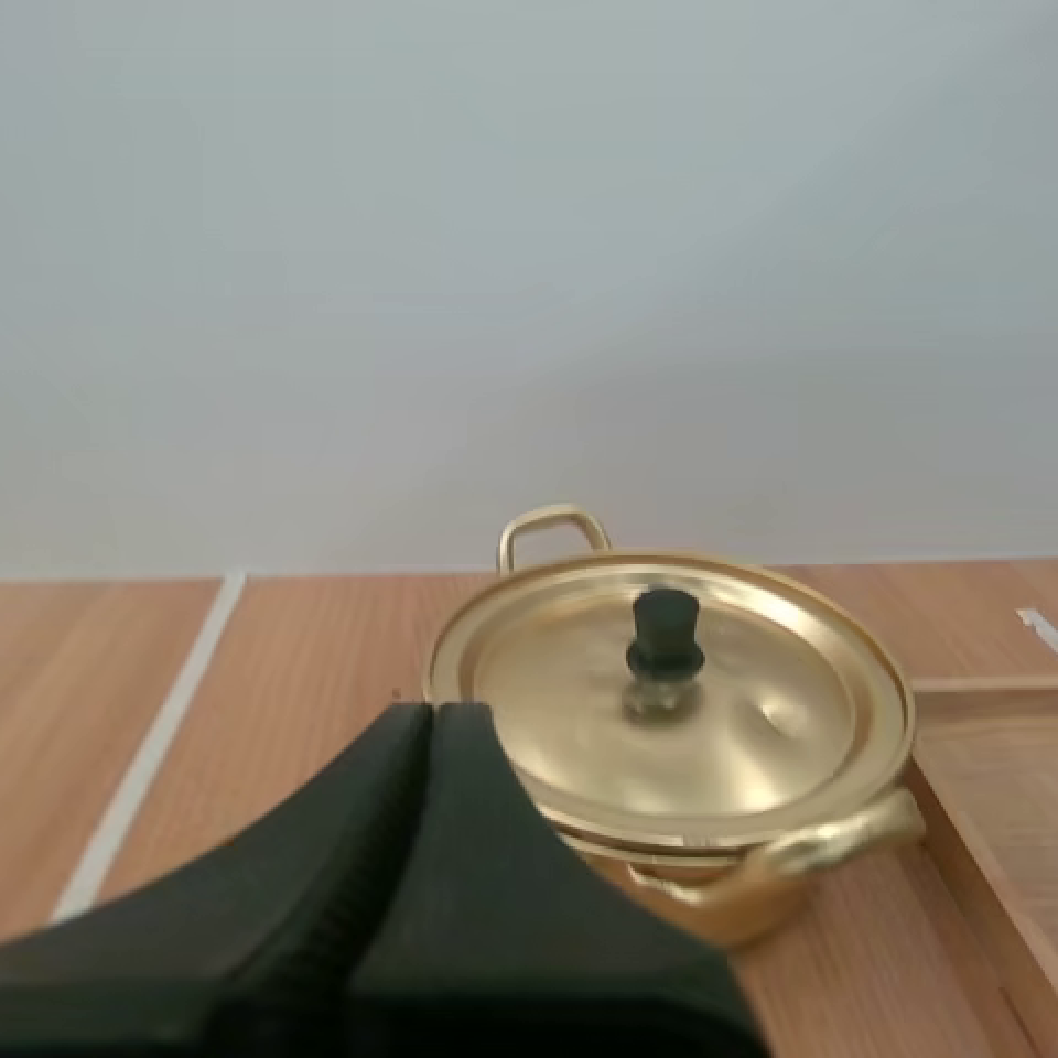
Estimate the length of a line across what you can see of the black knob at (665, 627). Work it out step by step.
Physical size ≈ 3.1 cm
Edge pixels: (665, 589), (665, 679)
Size in pixels = 679 − 589 = 90 px
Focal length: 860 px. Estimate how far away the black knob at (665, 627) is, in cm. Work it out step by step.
Depth = focal length × physical size ÷ size in pixels = 860 × 3.1 ÷ 90 = 29.6 cm
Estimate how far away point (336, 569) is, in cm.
51.8
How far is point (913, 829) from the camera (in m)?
0.222
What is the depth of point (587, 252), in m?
0.439
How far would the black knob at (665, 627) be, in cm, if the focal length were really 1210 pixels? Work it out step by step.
Depth = focal length × physical size ÷ size in pixels = 1210 × 3.1 ÷ 90 = 41.7 cm
